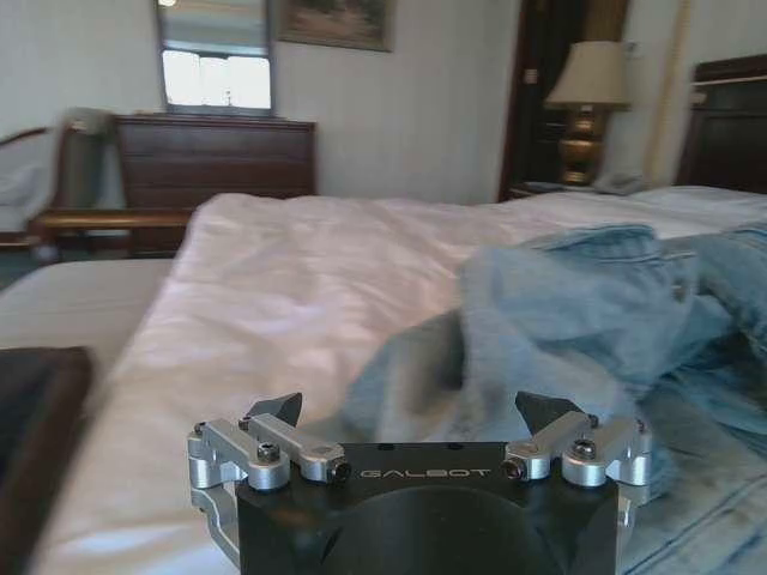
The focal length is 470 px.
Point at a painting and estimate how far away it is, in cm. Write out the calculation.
Position in the image: (357, 24)
Edge pixels: (281, 21), (390, 25)
Span in pixels = √((390 − 281)² + (25 − 21)²) = 109 px
Actual span ≈ 74.8 cm
Distance from the camera = focal length × actual span ÷ span in pixels = 470 × 74.8 ÷ 109 = 322.5 cm
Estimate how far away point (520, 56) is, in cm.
348.2
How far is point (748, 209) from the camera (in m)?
1.55
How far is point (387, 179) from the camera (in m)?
3.65
